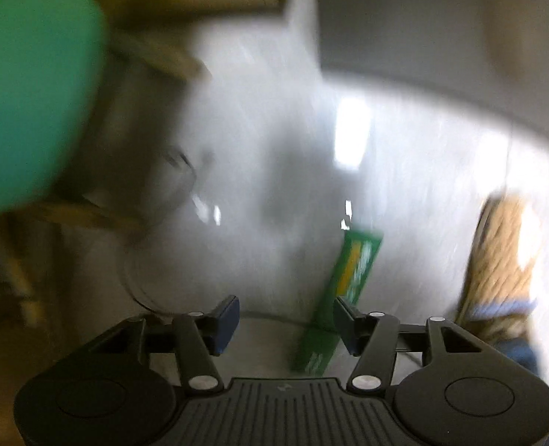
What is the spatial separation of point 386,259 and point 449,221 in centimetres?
9.2

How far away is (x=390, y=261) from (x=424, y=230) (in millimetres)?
54

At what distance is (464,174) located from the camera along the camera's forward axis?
27.5 centimetres

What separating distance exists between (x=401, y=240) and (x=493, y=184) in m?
0.15

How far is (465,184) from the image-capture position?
275mm

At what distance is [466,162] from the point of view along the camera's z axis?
27.3 cm

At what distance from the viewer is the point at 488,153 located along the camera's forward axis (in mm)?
264

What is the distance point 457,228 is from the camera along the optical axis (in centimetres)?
27.9

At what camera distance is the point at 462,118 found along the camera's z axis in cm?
26.8

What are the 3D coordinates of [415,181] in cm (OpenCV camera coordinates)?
(16.3, -4.9, 29.0)

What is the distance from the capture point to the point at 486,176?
0.27 m

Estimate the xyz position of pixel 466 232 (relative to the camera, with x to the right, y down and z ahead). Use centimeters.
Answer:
(23.1, 0.8, 27.6)

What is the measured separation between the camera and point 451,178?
0.916 feet

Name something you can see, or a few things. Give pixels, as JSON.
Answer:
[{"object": "polished floor", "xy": [281, 152]}, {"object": "knitted slipper", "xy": [504, 264]}, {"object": "green wrapper", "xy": [356, 267]}]
